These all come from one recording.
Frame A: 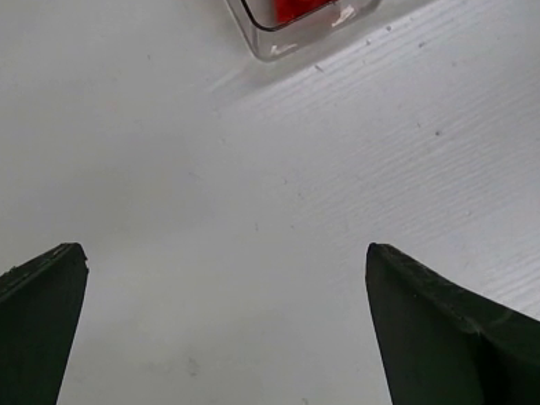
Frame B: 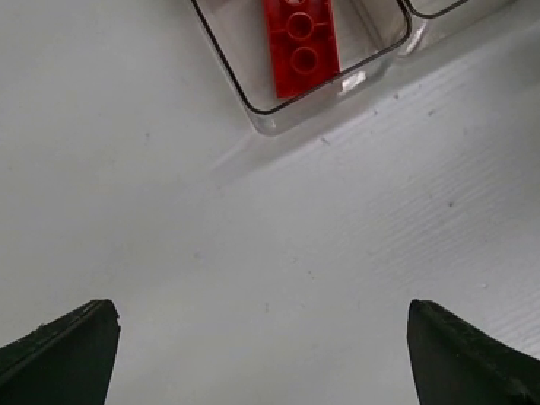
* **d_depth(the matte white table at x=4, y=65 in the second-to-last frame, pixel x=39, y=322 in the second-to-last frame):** 17.5 cm
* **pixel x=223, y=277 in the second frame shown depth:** 30.0 cm
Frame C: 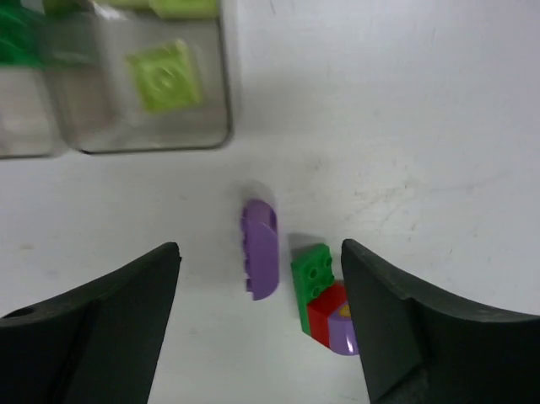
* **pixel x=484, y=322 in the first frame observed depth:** 9.1 cm
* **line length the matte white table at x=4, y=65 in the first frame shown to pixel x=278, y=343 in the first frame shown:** 21.7 cm
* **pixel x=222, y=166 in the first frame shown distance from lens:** 29.5 cm
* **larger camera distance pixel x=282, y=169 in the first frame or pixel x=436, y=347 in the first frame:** pixel x=282, y=169 in the first frame
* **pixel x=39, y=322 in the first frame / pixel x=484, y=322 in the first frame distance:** 9.0 cm
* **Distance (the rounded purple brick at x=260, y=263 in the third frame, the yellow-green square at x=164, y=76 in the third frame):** 12.7 cm
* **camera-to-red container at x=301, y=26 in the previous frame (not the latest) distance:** 28.1 cm
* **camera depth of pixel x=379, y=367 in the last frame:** 9.8 cm
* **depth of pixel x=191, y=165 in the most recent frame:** 22.8 cm
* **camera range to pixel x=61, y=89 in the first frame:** 29.2 cm
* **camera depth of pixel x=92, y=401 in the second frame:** 13.0 cm
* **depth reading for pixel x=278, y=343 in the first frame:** 29.8 cm
